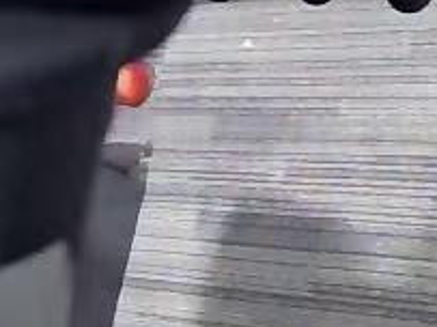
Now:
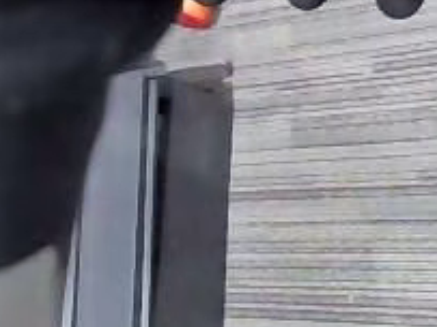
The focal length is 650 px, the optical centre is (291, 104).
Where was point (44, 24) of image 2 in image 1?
on the gripper
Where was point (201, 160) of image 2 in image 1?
[104, 243]
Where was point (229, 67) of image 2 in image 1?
[148, 148]
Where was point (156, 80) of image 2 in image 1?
hidden
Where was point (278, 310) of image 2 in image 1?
out of view
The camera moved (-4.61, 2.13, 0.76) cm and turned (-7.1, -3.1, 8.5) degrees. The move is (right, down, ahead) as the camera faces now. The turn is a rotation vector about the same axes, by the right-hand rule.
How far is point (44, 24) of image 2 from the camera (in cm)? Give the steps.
Same point in image 1: it moves with the camera, so can't triangulate
Depth ≈ 5.4 cm
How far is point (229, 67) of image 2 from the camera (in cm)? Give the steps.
Same point in image 1: (148, 148)
Lens distortion: small
Corrected for the turn = (148, 148) rotated by (7.1, 3.1, -8.5) degrees = (187, 85)
Disparity in x = 187 - 229 = -42 px
Pixels from centre = 187 - 291 = -104 px
Depth = (focal length * move right - pixels from centre * move ahead) / disparity = (650 * (-4.61) - (-104) * 0.76) / (-42) = (-2996.5 - (-79.04)) / (-42) = -2917.46 / (-42) = 69.5 cm
